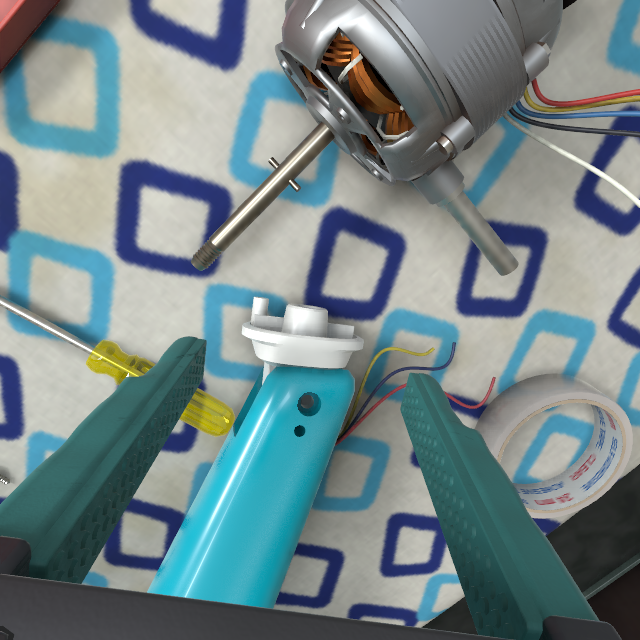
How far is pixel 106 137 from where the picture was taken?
0.647 ft

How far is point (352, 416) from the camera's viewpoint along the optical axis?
23.5 centimetres

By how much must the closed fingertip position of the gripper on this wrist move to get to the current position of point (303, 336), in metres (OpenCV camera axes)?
(-0.002, -0.014, 0.032)

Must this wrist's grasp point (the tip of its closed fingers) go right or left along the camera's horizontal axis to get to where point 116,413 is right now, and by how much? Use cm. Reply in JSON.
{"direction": "left", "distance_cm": 4.5}

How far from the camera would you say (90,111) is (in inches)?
7.61

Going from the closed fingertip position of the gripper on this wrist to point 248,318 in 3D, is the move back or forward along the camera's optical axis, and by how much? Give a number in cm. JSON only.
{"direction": "forward", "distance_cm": 6.6}

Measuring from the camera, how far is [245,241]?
0.718ft

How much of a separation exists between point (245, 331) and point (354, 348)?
0.05 meters

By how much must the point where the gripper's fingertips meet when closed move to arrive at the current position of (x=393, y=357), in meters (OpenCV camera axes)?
(0.048, 0.000, 0.082)

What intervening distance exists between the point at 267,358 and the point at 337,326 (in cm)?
4.1

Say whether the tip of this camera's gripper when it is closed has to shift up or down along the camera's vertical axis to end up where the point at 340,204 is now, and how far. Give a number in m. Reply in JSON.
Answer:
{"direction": "up", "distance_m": 0.080}

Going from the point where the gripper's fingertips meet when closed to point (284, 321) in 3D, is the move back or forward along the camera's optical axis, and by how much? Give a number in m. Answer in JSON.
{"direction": "forward", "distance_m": 0.046}

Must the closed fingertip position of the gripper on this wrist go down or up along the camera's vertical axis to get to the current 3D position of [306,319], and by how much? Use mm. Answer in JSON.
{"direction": "up", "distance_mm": 22}

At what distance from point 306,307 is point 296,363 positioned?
0.03m

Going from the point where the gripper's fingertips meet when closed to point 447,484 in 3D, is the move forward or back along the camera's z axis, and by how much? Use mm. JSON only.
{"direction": "back", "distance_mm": 56}

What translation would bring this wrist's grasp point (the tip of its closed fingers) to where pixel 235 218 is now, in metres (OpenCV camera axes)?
(-0.028, -0.062, 0.005)

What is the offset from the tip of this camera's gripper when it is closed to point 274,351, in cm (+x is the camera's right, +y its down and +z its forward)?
(-1.6, -0.7, 3.3)

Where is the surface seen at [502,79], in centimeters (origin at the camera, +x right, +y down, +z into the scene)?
(5.7, -7.5, 13.3)

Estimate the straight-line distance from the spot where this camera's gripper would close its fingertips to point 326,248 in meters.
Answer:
0.08

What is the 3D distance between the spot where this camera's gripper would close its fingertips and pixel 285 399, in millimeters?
38
